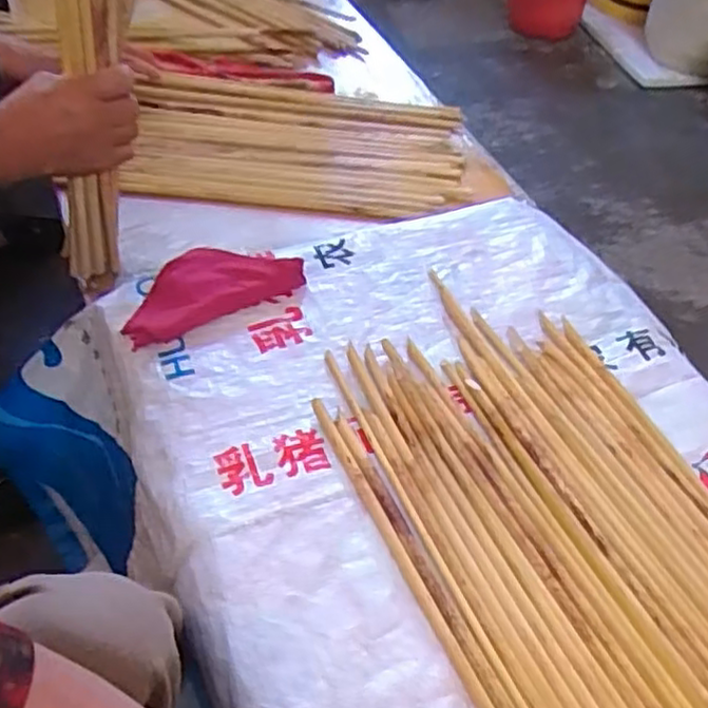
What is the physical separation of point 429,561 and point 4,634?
273mm

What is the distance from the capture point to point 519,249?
75.0 cm

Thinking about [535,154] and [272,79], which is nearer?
[272,79]

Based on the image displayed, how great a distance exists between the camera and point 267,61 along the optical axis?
1139mm

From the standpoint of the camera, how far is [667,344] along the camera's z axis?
2.168 feet

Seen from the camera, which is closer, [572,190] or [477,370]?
[477,370]

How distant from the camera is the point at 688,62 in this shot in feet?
4.933

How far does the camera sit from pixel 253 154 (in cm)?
96.5

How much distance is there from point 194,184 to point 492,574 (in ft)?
2.006

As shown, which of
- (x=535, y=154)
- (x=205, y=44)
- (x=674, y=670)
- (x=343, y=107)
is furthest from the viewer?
(x=535, y=154)

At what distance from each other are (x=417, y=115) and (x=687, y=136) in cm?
68.7

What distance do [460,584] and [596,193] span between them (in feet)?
3.310

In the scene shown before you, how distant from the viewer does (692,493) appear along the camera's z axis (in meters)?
0.536

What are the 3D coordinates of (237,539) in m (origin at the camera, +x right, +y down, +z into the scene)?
(-0.082, 0.133, 0.515)

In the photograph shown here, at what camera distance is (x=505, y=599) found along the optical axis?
47.8 centimetres

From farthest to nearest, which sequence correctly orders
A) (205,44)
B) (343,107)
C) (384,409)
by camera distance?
(205,44)
(343,107)
(384,409)

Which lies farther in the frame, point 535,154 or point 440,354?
point 535,154

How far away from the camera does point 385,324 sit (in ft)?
2.222

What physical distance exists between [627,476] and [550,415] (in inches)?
3.18

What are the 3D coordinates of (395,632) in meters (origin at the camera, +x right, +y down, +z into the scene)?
(0.028, 0.187, 0.472)

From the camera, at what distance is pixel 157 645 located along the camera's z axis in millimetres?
384

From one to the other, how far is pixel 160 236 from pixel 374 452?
0.438m

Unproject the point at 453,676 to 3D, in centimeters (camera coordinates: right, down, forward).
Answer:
(6.4, 20.8, 44.8)
